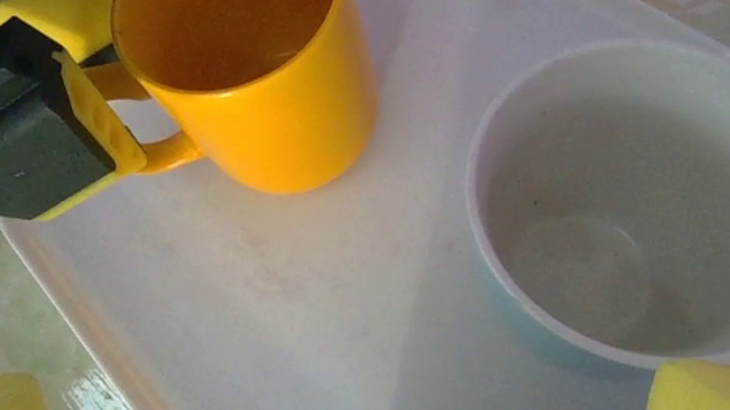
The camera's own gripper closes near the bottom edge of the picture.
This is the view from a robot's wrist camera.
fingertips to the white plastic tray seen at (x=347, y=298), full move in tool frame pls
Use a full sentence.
The TCP reaches the white plastic tray seen at (x=347, y=298) after a tool-frame translation of 0.003 metres right, 0.084 metres down and 0.133 metres forward.
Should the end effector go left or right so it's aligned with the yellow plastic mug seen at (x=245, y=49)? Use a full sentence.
Compared with the jaws, the yellow plastic mug seen at (x=245, y=49) is off to the left.
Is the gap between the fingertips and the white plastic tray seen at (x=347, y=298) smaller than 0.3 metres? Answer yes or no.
yes
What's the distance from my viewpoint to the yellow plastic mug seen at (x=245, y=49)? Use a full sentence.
The camera is separated from the yellow plastic mug seen at (x=245, y=49) by 0.279 metres.
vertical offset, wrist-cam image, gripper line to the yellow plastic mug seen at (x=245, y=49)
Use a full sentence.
In the tool frame, the up-or-down offset from the tool line to the yellow plastic mug seen at (x=245, y=49) is 0.001 metres up.
